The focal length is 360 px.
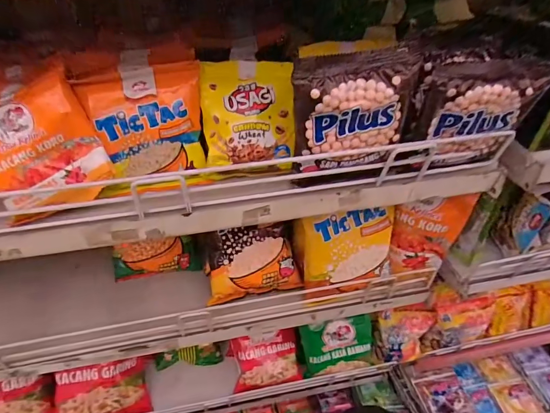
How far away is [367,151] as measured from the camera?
0.314m

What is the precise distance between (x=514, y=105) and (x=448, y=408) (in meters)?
0.659

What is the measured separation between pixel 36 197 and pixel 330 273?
0.326m

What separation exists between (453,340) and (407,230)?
299mm

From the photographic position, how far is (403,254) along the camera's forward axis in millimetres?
485

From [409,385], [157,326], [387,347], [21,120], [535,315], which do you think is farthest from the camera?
[409,385]

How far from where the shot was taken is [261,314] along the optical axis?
467 millimetres

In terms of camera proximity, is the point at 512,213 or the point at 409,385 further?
the point at 409,385

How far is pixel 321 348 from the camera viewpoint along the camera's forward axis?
1.988 ft

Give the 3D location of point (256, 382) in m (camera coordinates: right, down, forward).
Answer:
(-0.032, 0.296, 0.606)

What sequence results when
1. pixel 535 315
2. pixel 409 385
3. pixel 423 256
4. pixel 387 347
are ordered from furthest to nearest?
pixel 409 385
pixel 535 315
pixel 387 347
pixel 423 256

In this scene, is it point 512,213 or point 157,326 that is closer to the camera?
point 157,326

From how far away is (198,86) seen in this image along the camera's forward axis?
12.20 inches

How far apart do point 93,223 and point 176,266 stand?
0.194 m

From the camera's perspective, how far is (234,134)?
313mm

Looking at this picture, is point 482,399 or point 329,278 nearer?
point 329,278

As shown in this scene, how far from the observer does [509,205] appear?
522mm

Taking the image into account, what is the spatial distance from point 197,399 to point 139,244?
1.030 feet

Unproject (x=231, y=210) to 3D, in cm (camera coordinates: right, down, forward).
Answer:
(-4.1, 0.4, 32.5)

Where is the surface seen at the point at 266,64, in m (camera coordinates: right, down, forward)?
(-0.008, -0.124, 0.315)

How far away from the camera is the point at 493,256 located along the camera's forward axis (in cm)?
57.0

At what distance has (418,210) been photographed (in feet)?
1.477

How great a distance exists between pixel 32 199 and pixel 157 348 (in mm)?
261
